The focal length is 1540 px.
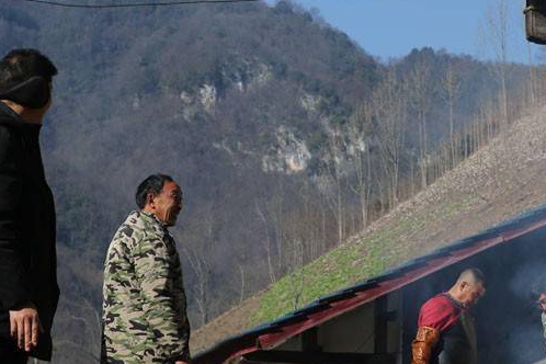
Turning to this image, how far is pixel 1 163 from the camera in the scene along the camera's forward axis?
18.9 ft

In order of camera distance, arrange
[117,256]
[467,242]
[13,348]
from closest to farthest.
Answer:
[13,348] < [117,256] < [467,242]

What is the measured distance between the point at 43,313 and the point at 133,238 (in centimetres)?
224

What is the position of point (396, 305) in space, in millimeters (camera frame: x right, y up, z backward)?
(1427, -1429, -17843)

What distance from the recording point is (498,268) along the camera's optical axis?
53.8ft

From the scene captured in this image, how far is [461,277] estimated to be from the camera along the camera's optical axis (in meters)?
11.2

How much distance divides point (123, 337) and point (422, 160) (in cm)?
4037

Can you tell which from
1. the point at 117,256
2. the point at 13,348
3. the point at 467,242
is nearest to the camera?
the point at 13,348

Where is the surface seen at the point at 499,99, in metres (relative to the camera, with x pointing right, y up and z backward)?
(6.74, 2.46, -45.55)

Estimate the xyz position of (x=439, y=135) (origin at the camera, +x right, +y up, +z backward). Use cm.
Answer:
(592, 166, -5482)

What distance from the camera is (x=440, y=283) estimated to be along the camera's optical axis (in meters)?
17.2

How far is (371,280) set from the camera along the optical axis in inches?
644

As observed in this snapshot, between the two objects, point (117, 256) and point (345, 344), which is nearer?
point (117, 256)

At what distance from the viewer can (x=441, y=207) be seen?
36046 mm

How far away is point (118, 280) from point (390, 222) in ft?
107

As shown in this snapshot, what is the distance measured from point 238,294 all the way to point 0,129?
6983 cm

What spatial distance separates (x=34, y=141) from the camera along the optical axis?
20.2 feet

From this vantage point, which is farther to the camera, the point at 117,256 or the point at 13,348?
the point at 117,256

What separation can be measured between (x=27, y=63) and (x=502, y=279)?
10.9 m

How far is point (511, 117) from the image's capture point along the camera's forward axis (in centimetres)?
4309

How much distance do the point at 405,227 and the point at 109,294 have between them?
28237 millimetres

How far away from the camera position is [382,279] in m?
16.1
